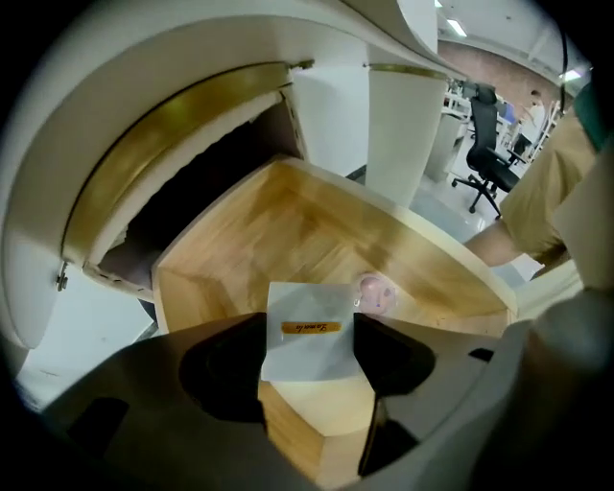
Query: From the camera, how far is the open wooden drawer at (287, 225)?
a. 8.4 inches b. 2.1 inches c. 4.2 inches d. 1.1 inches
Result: a
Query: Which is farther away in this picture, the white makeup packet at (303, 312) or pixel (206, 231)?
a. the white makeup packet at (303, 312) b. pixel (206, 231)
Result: b
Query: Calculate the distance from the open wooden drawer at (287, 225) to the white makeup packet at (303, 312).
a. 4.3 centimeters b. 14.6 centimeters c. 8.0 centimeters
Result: b
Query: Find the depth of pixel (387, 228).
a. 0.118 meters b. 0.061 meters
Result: a
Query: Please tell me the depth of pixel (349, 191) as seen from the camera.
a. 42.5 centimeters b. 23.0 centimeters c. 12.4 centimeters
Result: c
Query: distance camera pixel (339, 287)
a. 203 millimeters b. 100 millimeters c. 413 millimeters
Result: b
